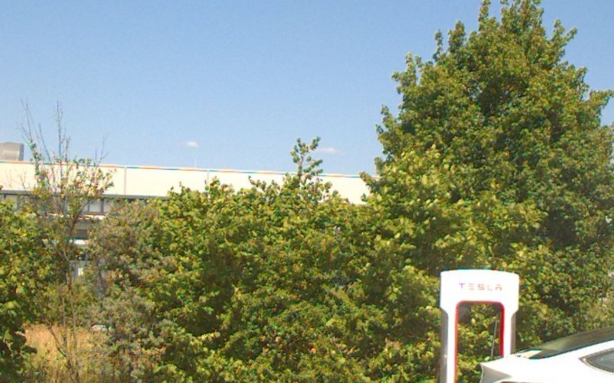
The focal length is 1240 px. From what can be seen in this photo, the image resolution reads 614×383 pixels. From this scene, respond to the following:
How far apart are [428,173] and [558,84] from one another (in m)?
3.27

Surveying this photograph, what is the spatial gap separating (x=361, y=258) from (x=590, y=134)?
453cm

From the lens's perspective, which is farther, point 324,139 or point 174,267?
point 324,139

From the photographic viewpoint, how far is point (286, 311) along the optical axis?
14.6 metres

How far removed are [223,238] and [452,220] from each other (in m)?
2.68

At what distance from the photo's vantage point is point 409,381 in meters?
15.0

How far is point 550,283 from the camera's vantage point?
1719 cm

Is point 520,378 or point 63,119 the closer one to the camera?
point 520,378

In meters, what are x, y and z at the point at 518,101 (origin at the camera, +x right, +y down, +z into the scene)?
(2.96, -1.20, 17.37)

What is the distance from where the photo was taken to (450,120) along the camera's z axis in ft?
59.5

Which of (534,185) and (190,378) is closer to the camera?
(190,378)

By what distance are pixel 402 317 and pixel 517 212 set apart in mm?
1844

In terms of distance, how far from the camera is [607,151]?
57.2ft

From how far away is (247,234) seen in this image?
46.3ft

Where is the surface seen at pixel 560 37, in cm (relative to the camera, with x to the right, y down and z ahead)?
(367, -212, 1802)

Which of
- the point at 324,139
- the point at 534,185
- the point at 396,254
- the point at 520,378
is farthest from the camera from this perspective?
the point at 324,139

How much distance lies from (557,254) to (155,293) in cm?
603

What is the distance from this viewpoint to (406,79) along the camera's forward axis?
18.9m

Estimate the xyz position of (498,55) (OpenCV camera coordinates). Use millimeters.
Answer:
(2727, -1838, 17716)

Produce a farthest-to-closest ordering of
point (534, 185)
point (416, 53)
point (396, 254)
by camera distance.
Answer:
point (416, 53)
point (534, 185)
point (396, 254)

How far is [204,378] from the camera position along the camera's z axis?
14515mm

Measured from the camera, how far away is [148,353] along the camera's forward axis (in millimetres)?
15152

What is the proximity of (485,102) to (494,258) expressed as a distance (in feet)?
11.9
